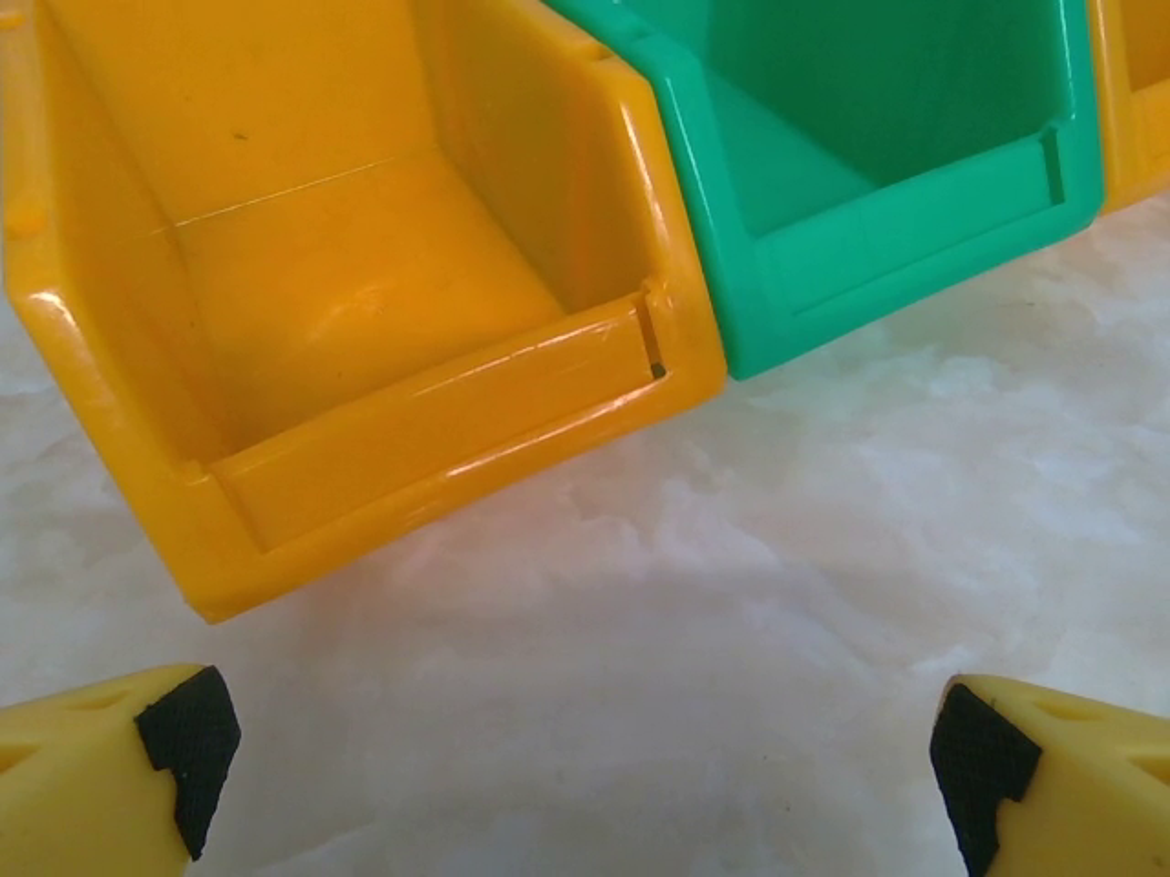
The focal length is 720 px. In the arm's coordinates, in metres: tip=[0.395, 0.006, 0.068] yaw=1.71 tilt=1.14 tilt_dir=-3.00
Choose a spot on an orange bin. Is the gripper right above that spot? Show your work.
Orange bin: at (355, 264)
Spot straight below the gripper: (578, 806)
Error right in the picture ≈ -0.073 m
Error up in the picture ≈ 0.162 m
Picture right, in the arm's axes = (cos(yaw), sin(yaw)) = (cos(1.71), sin(1.71)) = (-0.139, 0.990)
Picture up, in the arm's axes = (-sin(yaw), cos(yaw)) = (-0.990, -0.139)
Move = error right * picture right + error up * picture up = -0.073 * (-0.139, 0.990) + 0.162 * (-0.990, -0.139) = (-0.150, -0.095) m
New position = tip + move = (0.395, 0.006) + (-0.150, -0.095) = (0.245, -0.089) m
Distance to move = sqrt((-0.150)^2 + (-0.095)^2) = 0.178 m
Lined up (within 0.02 m)? 0.178 >= 0.02, so no
